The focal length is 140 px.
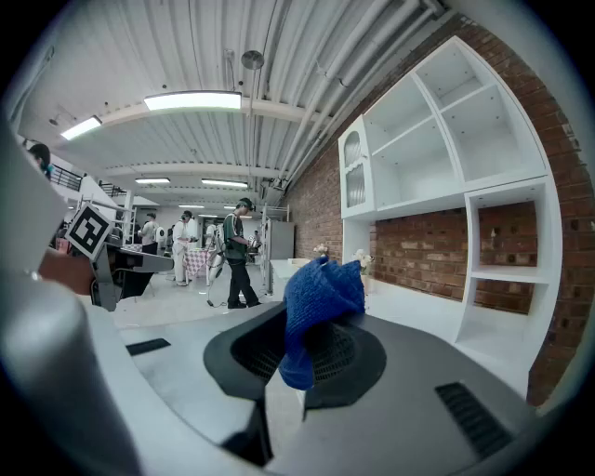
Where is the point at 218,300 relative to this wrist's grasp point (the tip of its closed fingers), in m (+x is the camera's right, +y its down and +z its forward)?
(-1.438, 1.121, 2.065)

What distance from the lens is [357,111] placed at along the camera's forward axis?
1156 mm

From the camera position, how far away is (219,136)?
2.056 meters

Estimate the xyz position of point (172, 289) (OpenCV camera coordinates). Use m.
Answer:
(-2.661, 1.154, 2.260)

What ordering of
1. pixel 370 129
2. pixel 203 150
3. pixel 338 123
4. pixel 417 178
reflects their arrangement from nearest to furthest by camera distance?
1. pixel 417 178
2. pixel 370 129
3. pixel 338 123
4. pixel 203 150

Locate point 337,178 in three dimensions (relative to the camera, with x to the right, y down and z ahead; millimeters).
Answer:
(439, -665, 1571)

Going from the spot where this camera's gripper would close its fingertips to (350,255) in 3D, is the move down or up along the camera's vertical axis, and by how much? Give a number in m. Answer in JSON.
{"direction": "down", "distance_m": 0.089}

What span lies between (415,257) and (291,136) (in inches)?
98.08

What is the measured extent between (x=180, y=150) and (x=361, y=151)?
3529 millimetres

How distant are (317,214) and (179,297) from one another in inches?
111.64

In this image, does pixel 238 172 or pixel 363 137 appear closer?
pixel 363 137

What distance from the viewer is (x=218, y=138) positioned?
2105mm

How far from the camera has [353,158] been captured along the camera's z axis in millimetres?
810

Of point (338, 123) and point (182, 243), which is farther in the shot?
point (182, 243)

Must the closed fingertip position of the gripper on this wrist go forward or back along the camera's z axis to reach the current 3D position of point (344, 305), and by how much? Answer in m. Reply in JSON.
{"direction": "back", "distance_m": 0.026}

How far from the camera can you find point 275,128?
78.50 inches

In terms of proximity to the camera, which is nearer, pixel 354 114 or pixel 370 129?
pixel 370 129

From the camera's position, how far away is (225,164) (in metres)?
3.001

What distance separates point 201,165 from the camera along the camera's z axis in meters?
2.838

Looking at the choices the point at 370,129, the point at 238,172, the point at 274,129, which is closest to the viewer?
the point at 370,129

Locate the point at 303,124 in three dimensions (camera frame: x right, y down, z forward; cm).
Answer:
(4.7, -135.4, 147.7)

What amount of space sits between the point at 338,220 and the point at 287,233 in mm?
1586

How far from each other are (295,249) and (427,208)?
264.4 cm

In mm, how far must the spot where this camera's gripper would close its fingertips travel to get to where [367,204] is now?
738

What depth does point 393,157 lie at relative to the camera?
652 millimetres

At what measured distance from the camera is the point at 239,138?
2201 millimetres

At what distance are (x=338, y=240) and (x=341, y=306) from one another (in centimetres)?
148.6
